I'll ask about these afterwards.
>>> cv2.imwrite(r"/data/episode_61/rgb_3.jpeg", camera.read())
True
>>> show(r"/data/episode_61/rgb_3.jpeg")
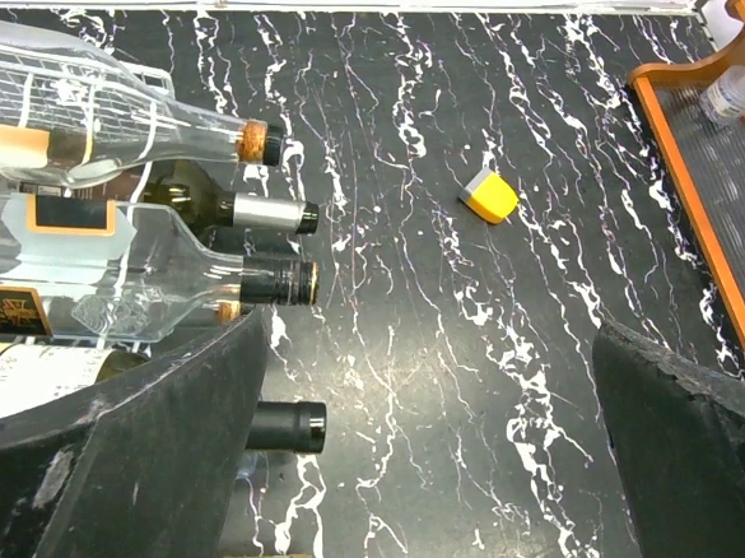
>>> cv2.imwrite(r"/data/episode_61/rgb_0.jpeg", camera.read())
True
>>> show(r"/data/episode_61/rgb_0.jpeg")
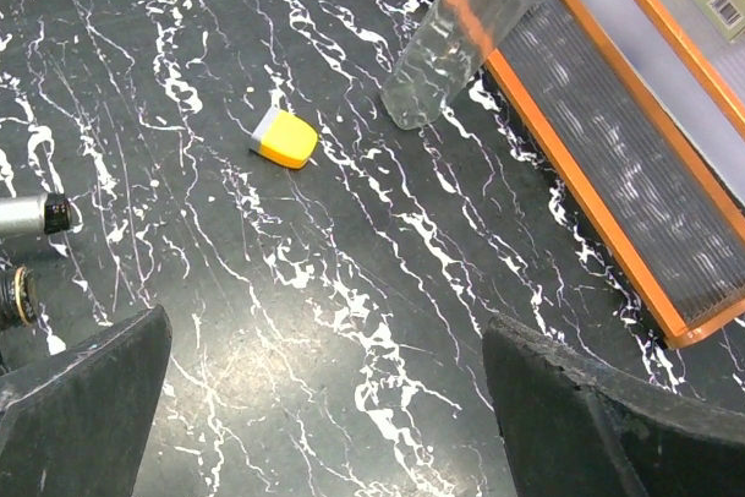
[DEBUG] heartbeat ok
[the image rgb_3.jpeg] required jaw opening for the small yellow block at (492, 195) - 5.4 cm.
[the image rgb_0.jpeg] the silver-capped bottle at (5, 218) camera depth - 35.1 cm.
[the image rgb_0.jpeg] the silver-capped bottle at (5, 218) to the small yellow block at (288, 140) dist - 23.1 cm.
